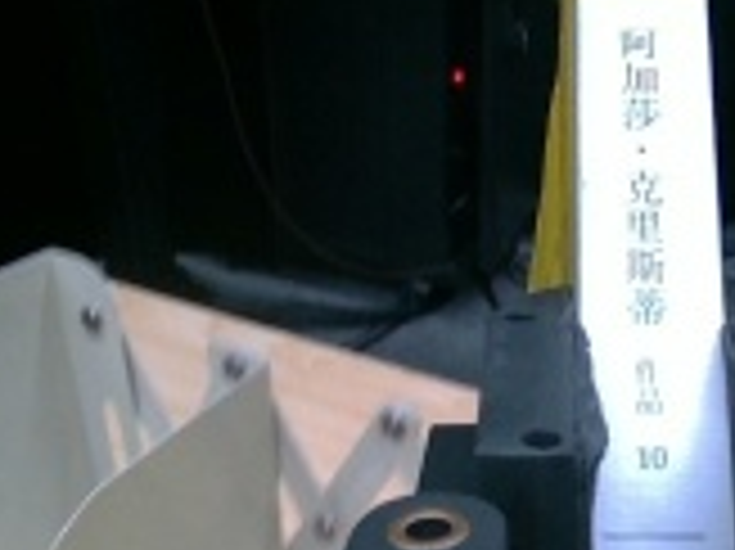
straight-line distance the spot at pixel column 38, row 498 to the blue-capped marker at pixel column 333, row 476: No blue-capped marker in this image
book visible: Yes
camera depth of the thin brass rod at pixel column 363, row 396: No thin brass rod in view
